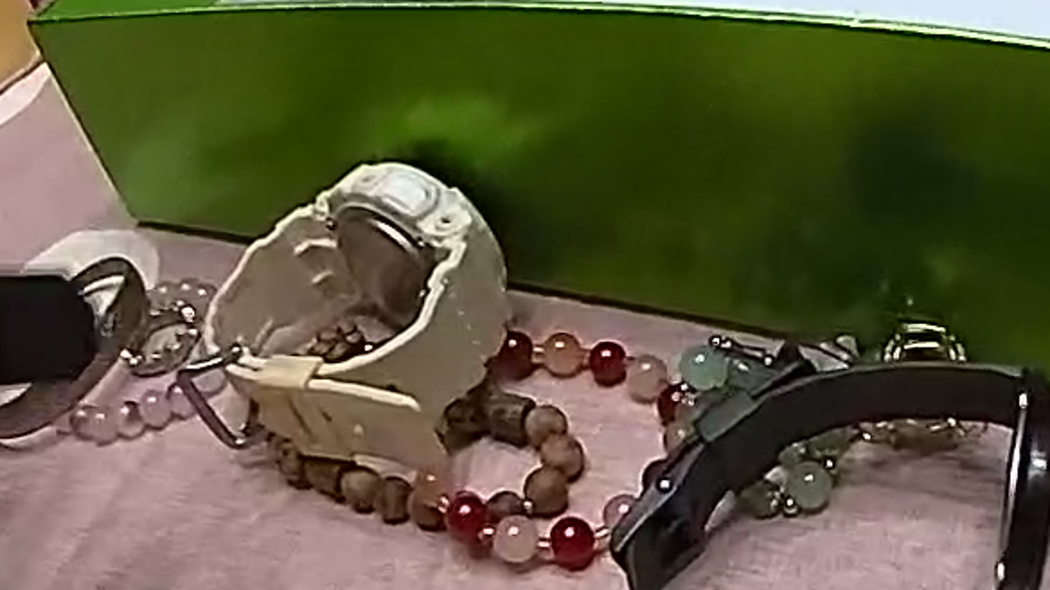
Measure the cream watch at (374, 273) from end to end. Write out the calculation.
True size: about 6.1 cm
Opposite edges: (304, 454), (416, 167)
Apparent size = sqrt((416 - 304)^2 + (454 - 167)^2) = 308 px
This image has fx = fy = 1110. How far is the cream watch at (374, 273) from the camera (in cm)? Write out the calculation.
Depth = focal length * true size / apparent size = 1110 * 6.1 / 308 = 22.0 cm
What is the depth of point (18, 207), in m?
0.338
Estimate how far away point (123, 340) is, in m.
0.260
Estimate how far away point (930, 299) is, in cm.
19.5
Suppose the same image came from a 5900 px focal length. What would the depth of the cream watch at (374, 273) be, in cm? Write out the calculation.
Depth = focal length * true size / apparent size = 5900 * 6.1 / 308 = 116.9 cm
